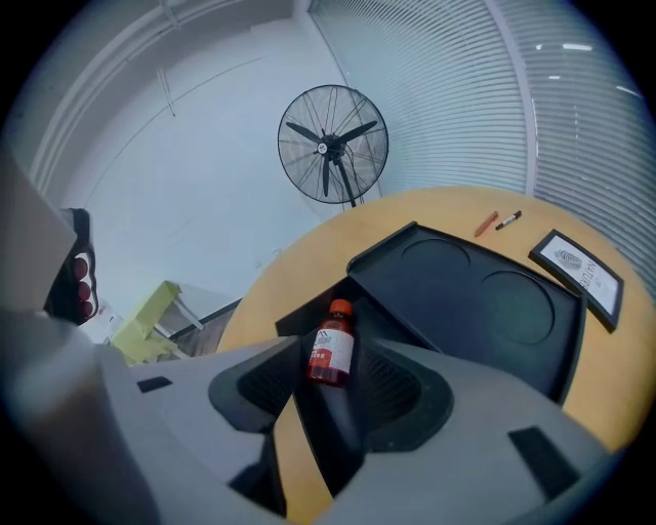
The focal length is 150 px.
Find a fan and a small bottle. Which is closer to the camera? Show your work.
Fan: pixel (331, 131), depth: about 81.1 cm
Small bottle: pixel (329, 367), depth: about 13.5 cm
Compare the depths: 13.5 < 81.1
Closer to the camera: small bottle
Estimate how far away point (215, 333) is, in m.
1.363
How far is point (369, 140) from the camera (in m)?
0.768
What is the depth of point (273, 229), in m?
1.378
